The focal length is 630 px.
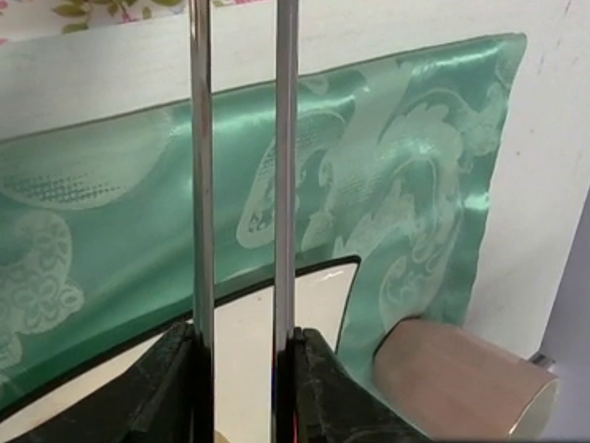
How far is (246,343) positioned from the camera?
1.045 ft

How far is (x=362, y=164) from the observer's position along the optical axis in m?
0.345

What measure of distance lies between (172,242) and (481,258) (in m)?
0.336

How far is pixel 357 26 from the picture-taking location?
1.027 ft

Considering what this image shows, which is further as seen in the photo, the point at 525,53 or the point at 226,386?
the point at 525,53

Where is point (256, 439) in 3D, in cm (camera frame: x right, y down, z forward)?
(-2.3, 12.9, 36.1)

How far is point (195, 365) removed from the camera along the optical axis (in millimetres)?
130

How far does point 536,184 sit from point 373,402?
19.90 inches

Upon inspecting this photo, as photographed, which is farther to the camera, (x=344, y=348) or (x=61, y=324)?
(x=344, y=348)

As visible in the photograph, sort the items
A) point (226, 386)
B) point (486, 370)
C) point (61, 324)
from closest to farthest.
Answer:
point (61, 324), point (226, 386), point (486, 370)

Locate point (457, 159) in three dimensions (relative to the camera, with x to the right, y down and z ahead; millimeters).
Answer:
(108, -40, 423)

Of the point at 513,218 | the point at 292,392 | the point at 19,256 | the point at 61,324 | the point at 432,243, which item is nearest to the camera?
the point at 292,392

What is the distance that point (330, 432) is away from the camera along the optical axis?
8.2 cm

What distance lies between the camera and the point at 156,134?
24.1cm

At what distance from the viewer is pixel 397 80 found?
33.8 cm

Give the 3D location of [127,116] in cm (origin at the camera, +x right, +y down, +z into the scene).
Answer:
(-6.2, -3.8, 23.1)

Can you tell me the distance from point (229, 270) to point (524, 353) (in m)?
0.534

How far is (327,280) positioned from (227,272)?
0.063 m

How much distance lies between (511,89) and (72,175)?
0.339 meters

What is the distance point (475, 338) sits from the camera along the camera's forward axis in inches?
17.00

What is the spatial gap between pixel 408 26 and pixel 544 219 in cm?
33.3

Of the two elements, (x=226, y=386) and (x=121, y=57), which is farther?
(x=226, y=386)

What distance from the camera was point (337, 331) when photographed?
37.1cm
